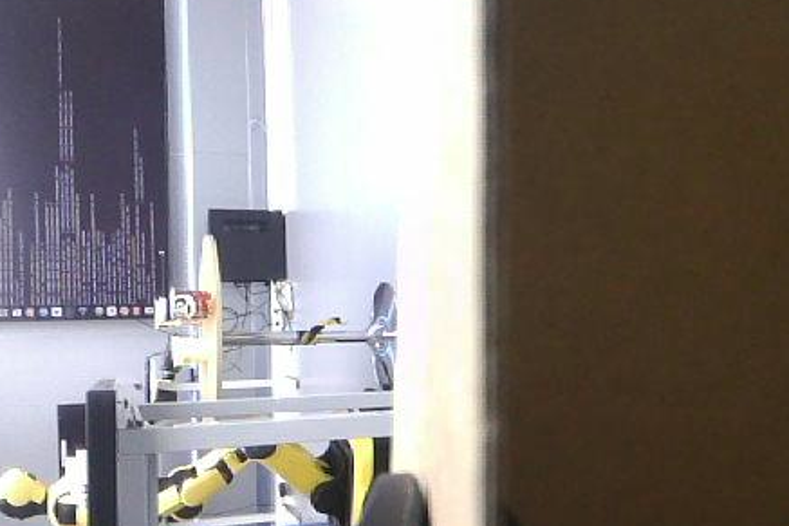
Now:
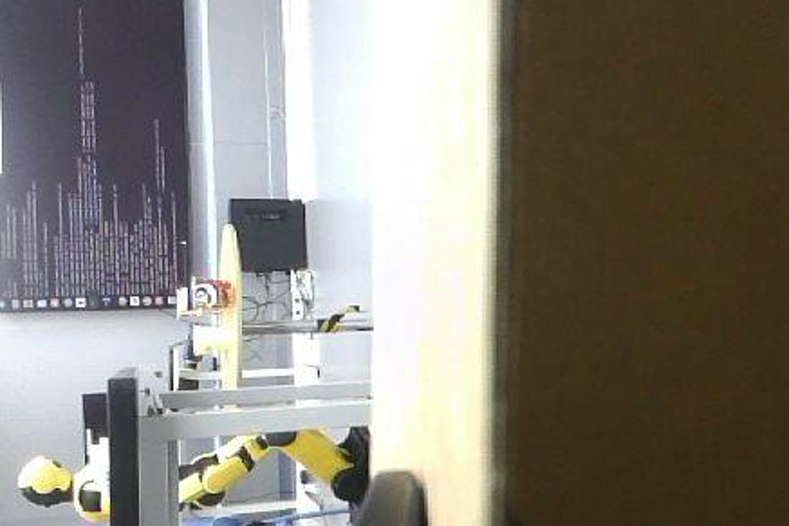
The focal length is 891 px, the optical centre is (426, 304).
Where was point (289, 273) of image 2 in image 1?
[269, 284]
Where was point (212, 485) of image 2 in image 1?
[190, 498]
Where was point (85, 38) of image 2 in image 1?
[64, 47]
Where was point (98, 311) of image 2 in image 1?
[74, 321]
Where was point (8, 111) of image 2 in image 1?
out of view
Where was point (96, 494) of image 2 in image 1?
[72, 507]
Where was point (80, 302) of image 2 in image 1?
[56, 312]
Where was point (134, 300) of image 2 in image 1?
[111, 311]
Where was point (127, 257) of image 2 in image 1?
[104, 267]
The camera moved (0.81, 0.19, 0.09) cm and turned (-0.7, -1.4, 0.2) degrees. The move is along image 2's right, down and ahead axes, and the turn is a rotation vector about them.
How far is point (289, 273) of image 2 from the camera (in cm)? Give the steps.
Match in image 1: (269, 284)
Lens distortion: small
Without the rotation = (269, 284) rotated by (0.7, 1.4, -0.2) degrees = (291, 274)
Disparity in x = 291 - 289 = 2 px, too small to triangulate
Depth by eye: about 496.2 cm
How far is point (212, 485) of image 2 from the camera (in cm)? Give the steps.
Match in image 1: (190, 498)
Lens distortion: small
Without the rotation = (190, 498) rotated by (0.7, 1.4, -0.2) degrees = (214, 486)
Disparity in x = 214 - 212 = 2 px, too small to triangulate
Depth by eye: about 341.4 cm
